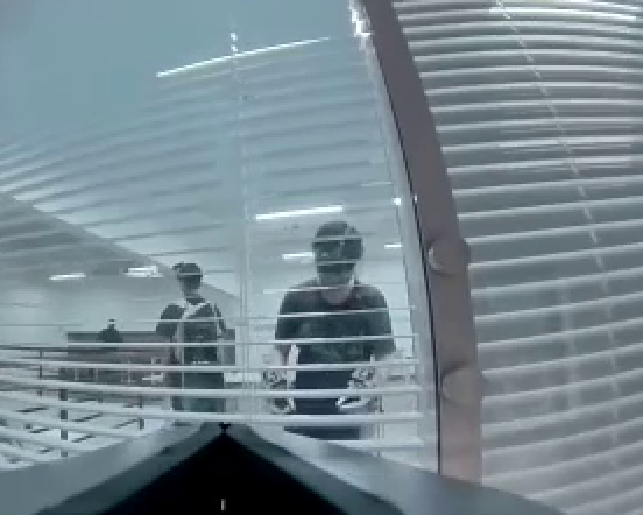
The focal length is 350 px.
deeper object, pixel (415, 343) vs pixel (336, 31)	pixel (336, 31)
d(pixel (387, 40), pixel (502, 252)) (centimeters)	23.2
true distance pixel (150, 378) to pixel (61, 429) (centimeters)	13.2
